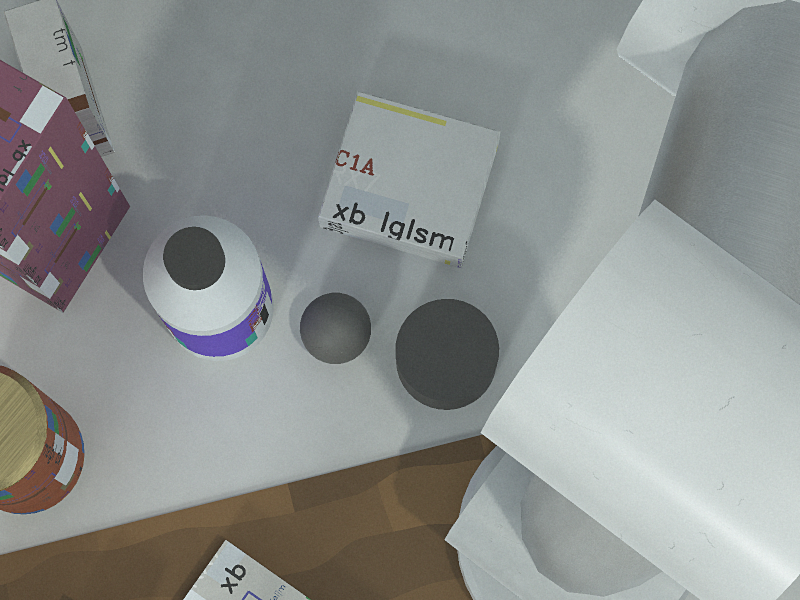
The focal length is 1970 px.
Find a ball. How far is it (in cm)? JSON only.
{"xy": [335, 328], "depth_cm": 107.5}
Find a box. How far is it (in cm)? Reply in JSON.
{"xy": [409, 179], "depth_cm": 110.4}
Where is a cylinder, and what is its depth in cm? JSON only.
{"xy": [446, 354], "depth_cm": 107.8}
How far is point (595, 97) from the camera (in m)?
1.14
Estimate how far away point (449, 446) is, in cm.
109.9
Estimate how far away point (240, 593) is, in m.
1.07
